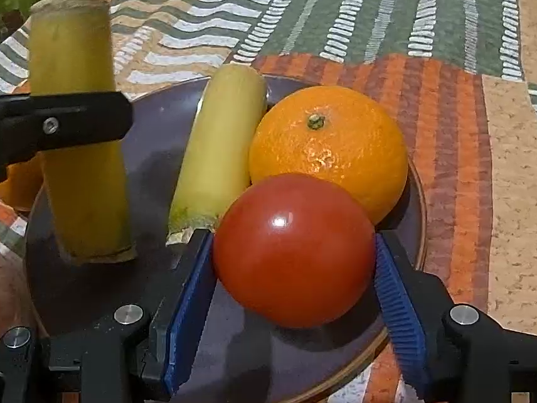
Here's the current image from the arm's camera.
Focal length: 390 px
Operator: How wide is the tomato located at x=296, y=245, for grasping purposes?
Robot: ~4.5 cm
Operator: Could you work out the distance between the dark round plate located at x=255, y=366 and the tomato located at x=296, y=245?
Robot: ~6.3 cm
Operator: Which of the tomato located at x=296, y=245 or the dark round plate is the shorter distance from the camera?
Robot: The tomato
